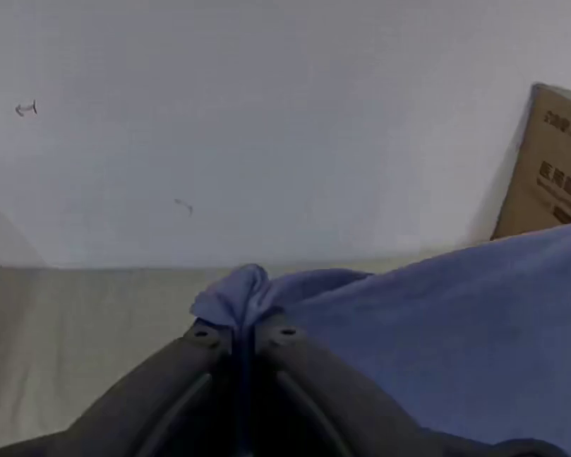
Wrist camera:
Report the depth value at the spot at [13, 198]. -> Maybe 75.9 centimeters.
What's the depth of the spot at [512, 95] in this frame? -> It's 92.2 centimeters away.
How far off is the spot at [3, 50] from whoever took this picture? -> 59.1 centimeters from the camera.
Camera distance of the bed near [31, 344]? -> About 66.9 centimeters.
